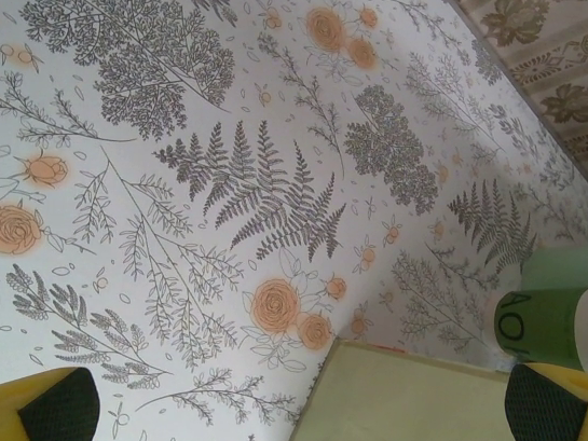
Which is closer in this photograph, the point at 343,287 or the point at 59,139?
the point at 59,139

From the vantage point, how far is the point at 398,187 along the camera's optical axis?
1.288 ft

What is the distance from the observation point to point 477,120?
0.466 metres

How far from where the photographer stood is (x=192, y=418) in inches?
10.73

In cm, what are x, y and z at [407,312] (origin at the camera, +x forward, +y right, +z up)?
(38.2, 10.3, -8.4)

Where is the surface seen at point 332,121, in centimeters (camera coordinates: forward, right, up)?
(36.0, 3.3, 8.4)

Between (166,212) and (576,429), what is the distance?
0.251 meters

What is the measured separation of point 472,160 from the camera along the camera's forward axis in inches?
17.83

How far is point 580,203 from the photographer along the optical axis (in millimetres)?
568

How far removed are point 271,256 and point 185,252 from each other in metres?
0.066

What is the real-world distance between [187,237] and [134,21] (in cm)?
14.9

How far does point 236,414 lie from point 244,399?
0.011 metres

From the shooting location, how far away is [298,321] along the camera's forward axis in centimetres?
32.2

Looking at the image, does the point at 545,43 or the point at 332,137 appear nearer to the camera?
the point at 332,137

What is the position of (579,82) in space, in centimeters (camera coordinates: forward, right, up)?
(51.2, 34.8, 16.8)

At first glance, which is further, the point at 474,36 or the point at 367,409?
the point at 474,36

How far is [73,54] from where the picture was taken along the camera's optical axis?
0.856 ft

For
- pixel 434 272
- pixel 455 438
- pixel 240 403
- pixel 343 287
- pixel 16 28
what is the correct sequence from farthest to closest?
pixel 434 272, pixel 343 287, pixel 240 403, pixel 16 28, pixel 455 438

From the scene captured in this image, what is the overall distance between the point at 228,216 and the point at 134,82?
4.26 inches

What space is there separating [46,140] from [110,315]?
0.111 meters

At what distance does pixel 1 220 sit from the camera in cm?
23.2

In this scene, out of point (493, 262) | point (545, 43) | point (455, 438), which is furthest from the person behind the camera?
point (545, 43)

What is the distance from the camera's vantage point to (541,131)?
0.533 m
